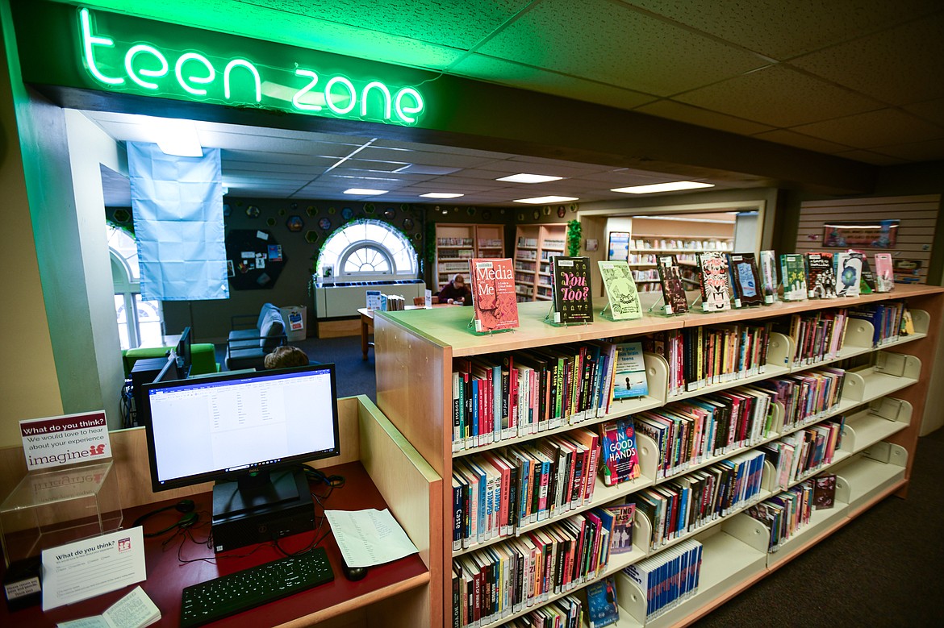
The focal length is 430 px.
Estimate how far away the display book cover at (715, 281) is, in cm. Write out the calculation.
Edge pixels: (711, 251), (718, 311)
Real size ≈ 29.8 cm
Size in the image = sqrt((718 - 711)^2 + (311 - 251)^2) = 60 px
Distance = focal length * real size / size in the image = 430 * 29.8 / 60 = 213.6 cm
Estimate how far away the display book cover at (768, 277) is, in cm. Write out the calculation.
Edge pixels: (767, 250), (770, 304)
Real size ≈ 29.5 cm
Size in the image = sqrt((770 - 767)^2 + (304 - 250)^2) = 54 px
Distance = focal length * real size / size in the image = 430 * 29.5 / 54 = 234.9 cm
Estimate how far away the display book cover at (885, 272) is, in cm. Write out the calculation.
Edge pixels: (883, 253), (885, 292)
Real size ≈ 27.2 cm
Size in the image = sqrt((885 - 883)^2 + (292 - 253)^2) = 39 px
Distance = focal length * real size / size in the image = 430 * 27.2 / 39 = 299.9 cm
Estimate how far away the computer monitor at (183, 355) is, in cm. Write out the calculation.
Edge pixels: (185, 328), (186, 378)
Real size ≈ 38.3 cm
Size in the image = sqrt((186 - 185)^2 + (378 - 328)^2) = 50 px
Distance = focal length * real size / size in the image = 430 * 38.3 / 50 = 329.4 cm
